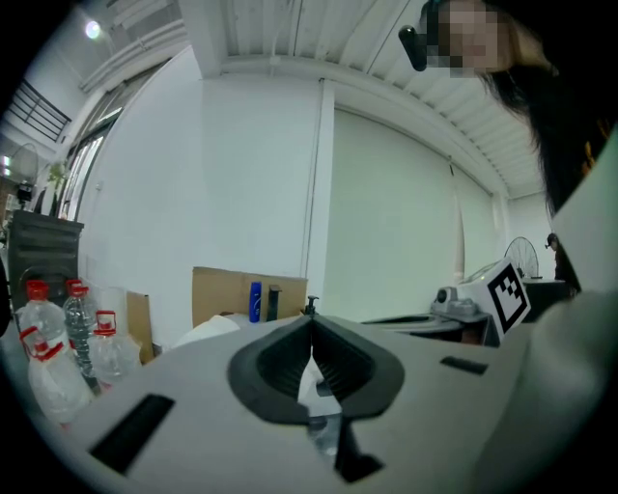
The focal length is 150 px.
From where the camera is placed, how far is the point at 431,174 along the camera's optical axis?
1250 millimetres

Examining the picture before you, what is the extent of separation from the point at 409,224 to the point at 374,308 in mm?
781

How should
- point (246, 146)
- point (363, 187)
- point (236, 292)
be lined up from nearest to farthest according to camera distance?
point (236, 292) → point (246, 146) → point (363, 187)

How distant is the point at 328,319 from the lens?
9.9cm

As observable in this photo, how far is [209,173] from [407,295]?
1716mm

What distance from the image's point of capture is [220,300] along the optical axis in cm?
63.7

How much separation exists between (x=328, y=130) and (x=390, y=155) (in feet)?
2.34

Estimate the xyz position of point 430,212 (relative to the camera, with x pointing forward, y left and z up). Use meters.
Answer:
(1.198, -1.204, 0.322)

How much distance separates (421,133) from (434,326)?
6.864 feet

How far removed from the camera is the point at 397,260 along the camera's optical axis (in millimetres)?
1075

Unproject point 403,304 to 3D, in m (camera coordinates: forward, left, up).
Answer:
(1.072, -0.798, -0.516)

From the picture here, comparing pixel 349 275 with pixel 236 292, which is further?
pixel 349 275

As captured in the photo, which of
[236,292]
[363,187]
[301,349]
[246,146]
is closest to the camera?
[301,349]

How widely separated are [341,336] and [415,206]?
1.50 metres

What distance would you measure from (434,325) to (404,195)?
4.469 feet

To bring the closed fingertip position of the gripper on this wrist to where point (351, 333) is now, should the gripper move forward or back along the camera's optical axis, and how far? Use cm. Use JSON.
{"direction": "back", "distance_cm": 3.6}

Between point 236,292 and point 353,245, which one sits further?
point 353,245

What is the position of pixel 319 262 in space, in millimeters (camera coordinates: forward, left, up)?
(744, -46, -95)

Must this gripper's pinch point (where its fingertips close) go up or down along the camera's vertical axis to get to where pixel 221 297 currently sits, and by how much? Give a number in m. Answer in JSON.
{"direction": "down", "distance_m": 0.214}

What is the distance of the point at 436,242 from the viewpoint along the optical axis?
3.932ft

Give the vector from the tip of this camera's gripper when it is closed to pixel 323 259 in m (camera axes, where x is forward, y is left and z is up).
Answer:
(0.640, -0.063, -0.022)

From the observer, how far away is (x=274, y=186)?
76.2cm

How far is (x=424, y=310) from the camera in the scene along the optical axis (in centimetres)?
113.6

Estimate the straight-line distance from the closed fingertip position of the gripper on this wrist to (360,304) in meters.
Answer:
1.01

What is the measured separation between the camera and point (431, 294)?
1160 mm

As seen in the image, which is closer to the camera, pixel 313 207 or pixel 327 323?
pixel 327 323

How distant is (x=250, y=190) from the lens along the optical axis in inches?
28.98
